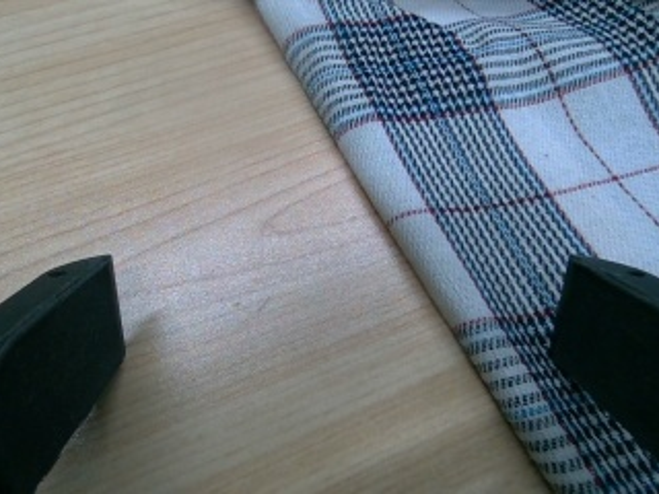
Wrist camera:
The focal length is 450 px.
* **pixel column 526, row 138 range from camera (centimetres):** 12.4
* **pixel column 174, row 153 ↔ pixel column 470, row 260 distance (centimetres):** 8.1
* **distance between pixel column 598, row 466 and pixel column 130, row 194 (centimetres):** 11.8
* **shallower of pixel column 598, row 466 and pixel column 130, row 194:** pixel column 598, row 466
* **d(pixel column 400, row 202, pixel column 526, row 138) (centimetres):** 4.2
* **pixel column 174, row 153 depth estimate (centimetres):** 11.8
